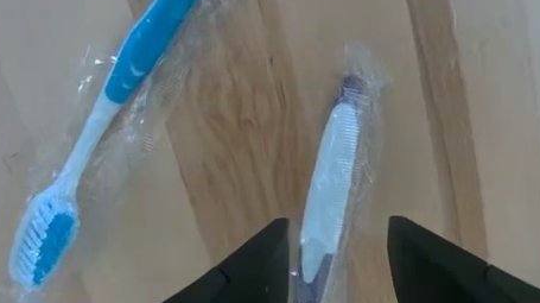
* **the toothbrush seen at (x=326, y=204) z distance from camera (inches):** 5.2
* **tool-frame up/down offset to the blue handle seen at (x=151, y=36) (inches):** up 2.0
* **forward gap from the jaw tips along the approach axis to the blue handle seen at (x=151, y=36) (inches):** 1.1
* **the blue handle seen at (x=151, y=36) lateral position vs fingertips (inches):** left 2.3
